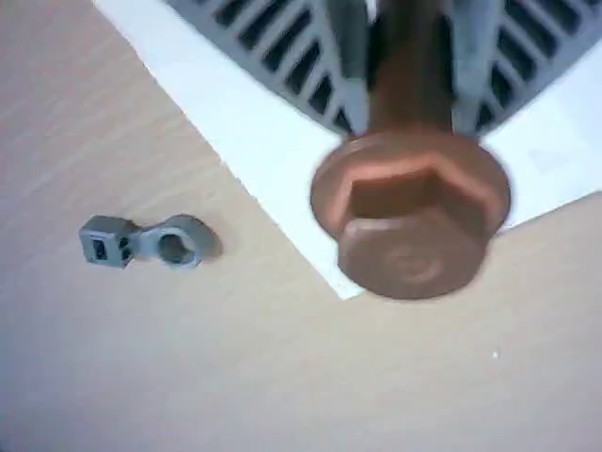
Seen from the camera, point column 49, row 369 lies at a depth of 32.1 centimeters.
